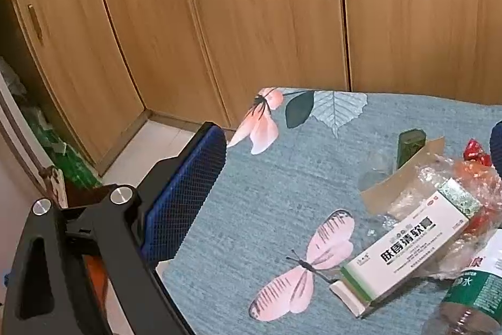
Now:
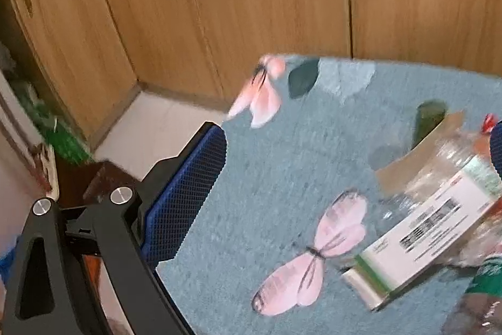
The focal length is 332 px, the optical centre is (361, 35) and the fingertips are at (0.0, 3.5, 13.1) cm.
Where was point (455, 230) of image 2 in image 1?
[432, 245]
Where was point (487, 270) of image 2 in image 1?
[460, 282]
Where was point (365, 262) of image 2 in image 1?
[349, 274]
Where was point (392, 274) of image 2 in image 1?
[373, 284]
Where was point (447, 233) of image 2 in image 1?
[424, 248]
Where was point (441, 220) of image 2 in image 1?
[419, 236]
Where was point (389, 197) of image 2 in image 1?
[373, 216]
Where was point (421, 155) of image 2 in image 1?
[402, 178]
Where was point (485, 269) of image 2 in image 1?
[459, 281]
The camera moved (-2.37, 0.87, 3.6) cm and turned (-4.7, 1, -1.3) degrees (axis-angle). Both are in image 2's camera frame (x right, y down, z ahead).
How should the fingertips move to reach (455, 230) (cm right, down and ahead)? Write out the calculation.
In image 1: (432, 245)
Lens distortion: too large to triangulate
Depth: about 23.8 cm
Right of the camera: about 8.0 cm
Down from the camera: about 16.5 cm
Offset = (right, down, depth) - fingertips = (8.0, 16.5, 23.8) - (0.0, 3.5, 13.1) = (8.0, 13.0, 10.7) cm
Between the fingers? no
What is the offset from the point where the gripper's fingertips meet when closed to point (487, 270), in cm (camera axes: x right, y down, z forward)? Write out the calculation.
In image 1: (460, 282)
Lens distortion: too large to triangulate
Depth: about 20.5 cm
Right of the camera: about 10.2 cm
Down from the camera: about 19.1 cm
Offset = (right, down, depth) - fingertips = (10.2, 19.1, 20.5) - (0.0, 3.5, 13.1) = (10.2, 15.6, 7.4) cm
Between the fingers? no
